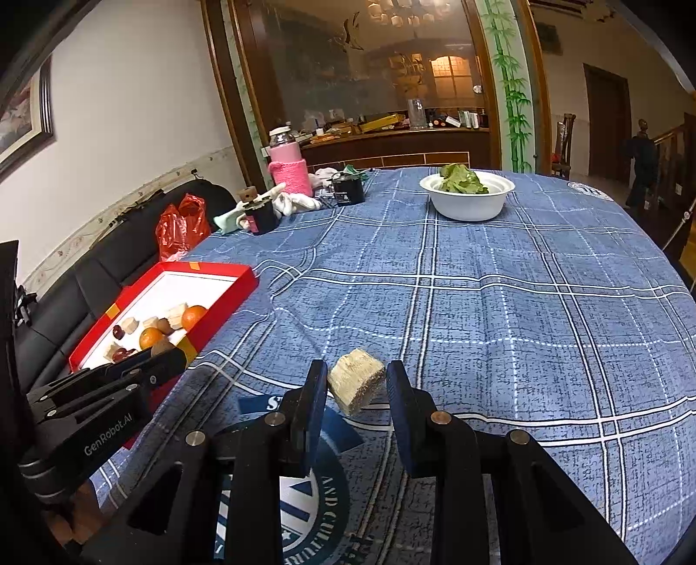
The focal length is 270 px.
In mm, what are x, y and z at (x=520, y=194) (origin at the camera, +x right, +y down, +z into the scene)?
(322, -203, 420)

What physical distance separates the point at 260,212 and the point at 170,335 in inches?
10.99

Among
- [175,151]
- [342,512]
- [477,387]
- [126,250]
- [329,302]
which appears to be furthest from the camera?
[175,151]

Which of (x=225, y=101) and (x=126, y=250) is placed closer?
(x=126, y=250)

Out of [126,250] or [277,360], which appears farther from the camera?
[126,250]

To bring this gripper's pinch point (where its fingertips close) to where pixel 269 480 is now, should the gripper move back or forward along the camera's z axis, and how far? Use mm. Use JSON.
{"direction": "back", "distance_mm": 78}

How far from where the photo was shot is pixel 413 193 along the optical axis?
0.484 metres

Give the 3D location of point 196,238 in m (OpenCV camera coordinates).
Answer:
(-0.576, -0.221, 0.835)

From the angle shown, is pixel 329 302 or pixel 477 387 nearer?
pixel 477 387

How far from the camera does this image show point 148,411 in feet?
0.285

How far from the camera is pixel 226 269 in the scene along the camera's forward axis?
0.338 meters

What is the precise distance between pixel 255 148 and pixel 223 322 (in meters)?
1.696

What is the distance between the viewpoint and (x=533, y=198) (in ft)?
1.313

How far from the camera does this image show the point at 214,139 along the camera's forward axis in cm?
144.5

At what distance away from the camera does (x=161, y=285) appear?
38.6cm

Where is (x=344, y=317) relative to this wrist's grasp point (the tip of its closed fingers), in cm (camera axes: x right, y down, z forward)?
(-1.1, -2.0, 11.4)

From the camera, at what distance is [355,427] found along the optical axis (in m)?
0.160

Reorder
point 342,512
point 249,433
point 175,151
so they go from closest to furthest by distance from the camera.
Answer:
point 249,433
point 342,512
point 175,151

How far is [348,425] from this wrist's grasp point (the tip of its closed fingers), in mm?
55

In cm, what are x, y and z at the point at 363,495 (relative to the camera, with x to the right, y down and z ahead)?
(0.4, 11.2, 12.3)

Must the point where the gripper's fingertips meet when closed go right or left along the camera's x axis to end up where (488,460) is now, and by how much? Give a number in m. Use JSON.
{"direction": "right", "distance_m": 0.038}

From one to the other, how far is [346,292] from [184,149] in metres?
1.750

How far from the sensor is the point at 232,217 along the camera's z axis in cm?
49.4

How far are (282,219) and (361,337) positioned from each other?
0.379 m

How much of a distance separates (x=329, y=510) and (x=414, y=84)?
150.7cm

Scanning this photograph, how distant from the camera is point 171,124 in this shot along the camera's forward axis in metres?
1.111

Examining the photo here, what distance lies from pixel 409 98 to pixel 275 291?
129.8 cm
